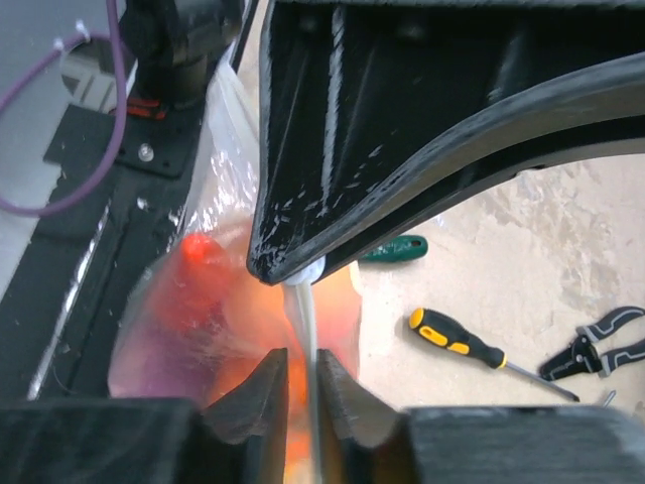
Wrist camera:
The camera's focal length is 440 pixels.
(1) Does the surface at column 632, row 440 lie beyond 0.07 m of the camera?
1: No 2: Yes
Solution: 1
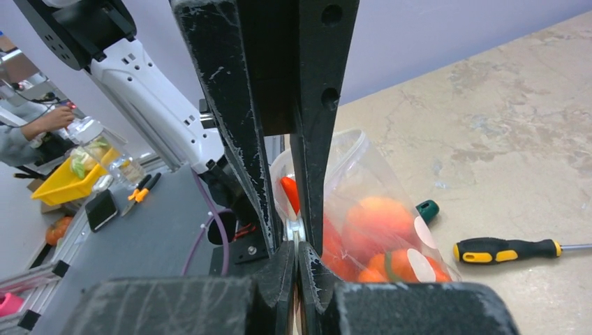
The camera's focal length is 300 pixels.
(2) Does the surface at column 242, row 159 lie beyond 0.3 m of the camera?
1: Yes 2: No
Solution: 2
